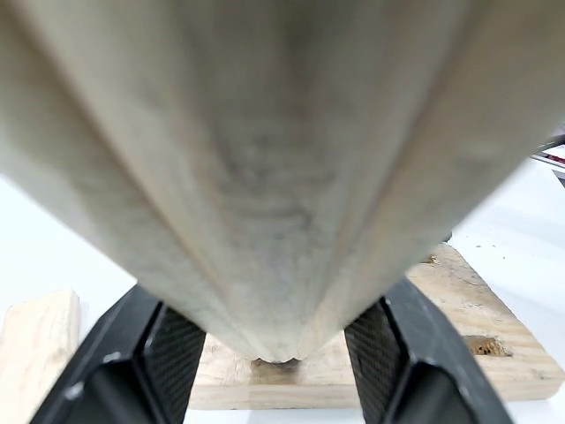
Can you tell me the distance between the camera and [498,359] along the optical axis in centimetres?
12.8

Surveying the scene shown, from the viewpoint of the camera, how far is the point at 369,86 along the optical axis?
0.105ft

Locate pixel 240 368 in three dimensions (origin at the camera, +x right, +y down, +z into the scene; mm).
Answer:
(-18, 59, 111)

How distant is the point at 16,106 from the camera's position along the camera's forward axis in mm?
32

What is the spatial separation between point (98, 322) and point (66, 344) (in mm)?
103

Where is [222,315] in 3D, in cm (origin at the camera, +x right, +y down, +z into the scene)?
(-1.5, 2.3, 6.7)

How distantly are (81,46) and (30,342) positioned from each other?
0.592 feet

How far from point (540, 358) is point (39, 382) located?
24.6 centimetres

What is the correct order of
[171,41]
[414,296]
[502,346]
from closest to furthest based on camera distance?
[171,41] → [414,296] → [502,346]

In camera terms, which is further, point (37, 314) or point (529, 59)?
point (37, 314)

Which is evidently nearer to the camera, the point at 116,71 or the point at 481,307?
the point at 116,71

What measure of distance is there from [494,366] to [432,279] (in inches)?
1.95

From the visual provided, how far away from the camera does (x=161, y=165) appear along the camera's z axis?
38 mm

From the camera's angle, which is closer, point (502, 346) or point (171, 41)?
point (171, 41)

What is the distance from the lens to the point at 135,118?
0.112 feet

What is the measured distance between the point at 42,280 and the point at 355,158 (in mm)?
248

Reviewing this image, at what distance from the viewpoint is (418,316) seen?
6.0cm

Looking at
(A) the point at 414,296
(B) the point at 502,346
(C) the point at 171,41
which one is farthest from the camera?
(B) the point at 502,346

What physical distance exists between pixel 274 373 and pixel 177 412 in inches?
2.00

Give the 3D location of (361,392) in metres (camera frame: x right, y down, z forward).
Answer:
(0.021, 0.044, 0.071)

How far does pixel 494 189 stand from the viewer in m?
0.043

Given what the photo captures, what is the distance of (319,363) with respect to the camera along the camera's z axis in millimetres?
114

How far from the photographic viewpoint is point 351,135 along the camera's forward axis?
0.117 ft
